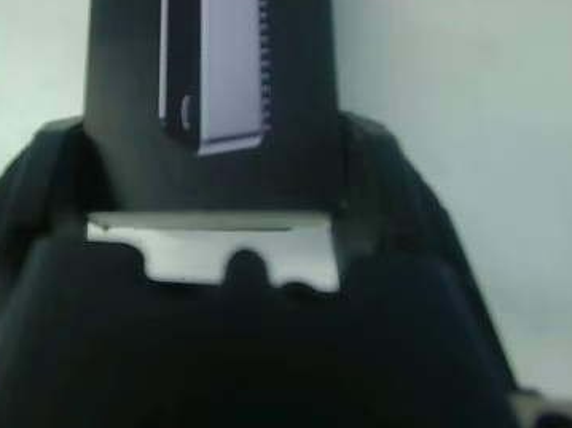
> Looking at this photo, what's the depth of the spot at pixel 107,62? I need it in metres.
0.096 metres
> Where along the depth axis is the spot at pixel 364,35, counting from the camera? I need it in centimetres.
17.2 centimetres
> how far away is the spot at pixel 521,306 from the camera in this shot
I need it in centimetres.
18.0 centimetres
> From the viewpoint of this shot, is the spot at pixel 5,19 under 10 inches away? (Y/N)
Y
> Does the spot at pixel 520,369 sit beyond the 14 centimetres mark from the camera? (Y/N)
Y
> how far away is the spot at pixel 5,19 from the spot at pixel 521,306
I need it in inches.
8.2 inches
